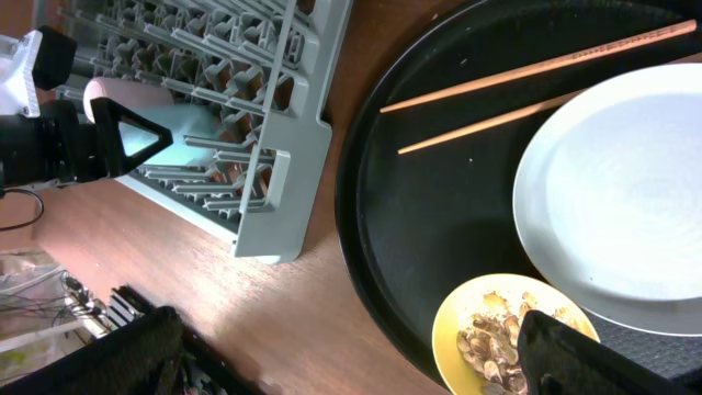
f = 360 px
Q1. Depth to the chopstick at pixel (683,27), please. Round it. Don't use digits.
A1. ten inches

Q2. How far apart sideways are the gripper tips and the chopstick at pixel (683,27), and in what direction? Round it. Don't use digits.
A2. right by nine inches

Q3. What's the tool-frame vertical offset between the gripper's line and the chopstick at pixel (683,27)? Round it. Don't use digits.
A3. up by three inches

